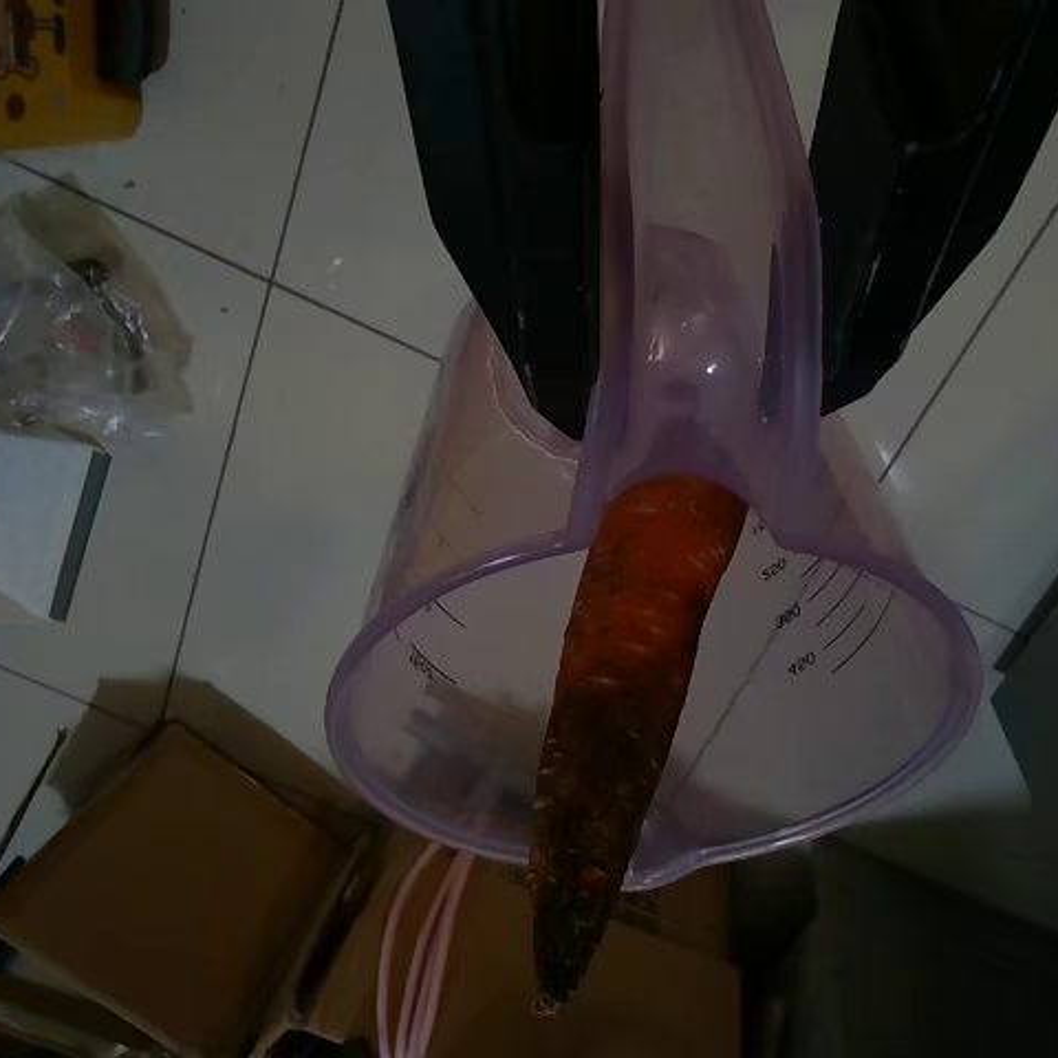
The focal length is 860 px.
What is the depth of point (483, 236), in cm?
7.1
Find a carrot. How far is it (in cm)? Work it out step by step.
Pixel: (664, 545)
Edge pixels: (549, 722), (665, 759)
Apparent span = sqrt((665 - 549)^2 + (759 - 722)^2) = 122 px
Actual span ≈ 1.3 cm
Distance = focal length * actual span / apparent span = 860 * 1.3 / 122 = 9.2 cm
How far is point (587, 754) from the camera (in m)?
0.091
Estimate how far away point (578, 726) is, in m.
0.091
